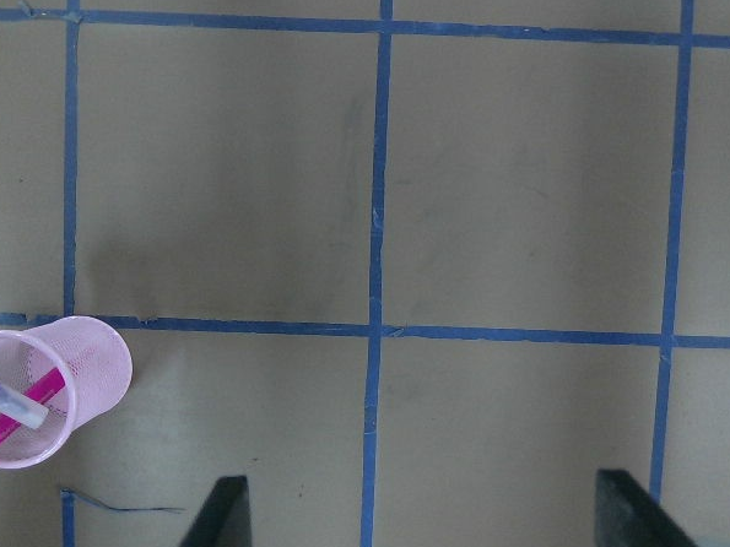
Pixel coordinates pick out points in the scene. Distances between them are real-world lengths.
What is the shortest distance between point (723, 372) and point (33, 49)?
2.011ft

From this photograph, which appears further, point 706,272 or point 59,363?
point 706,272

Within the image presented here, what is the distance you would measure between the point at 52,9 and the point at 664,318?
547 millimetres

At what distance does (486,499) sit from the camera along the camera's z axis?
0.471 m

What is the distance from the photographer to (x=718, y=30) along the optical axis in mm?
447

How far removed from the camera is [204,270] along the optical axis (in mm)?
463

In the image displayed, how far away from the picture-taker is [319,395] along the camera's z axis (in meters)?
0.468

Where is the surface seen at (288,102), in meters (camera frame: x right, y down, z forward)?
(-0.060, -0.135, 0.454)

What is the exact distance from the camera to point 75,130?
0.457 meters

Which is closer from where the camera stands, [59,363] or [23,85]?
[59,363]

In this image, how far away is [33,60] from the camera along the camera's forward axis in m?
0.455

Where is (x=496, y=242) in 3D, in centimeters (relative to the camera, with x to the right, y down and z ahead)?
(10.6, -2.5, 45.9)

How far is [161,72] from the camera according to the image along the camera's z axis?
454 millimetres

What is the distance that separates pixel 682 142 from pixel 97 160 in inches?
18.39

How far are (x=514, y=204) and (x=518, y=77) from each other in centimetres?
9.9

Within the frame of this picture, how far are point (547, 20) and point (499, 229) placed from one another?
0.553ft

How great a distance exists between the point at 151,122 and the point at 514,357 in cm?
34.7

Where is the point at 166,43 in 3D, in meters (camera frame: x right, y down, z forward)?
(-0.156, -0.180, 0.453)

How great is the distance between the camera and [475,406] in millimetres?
467

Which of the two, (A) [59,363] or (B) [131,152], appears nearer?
(A) [59,363]

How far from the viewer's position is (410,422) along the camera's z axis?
1.537 ft
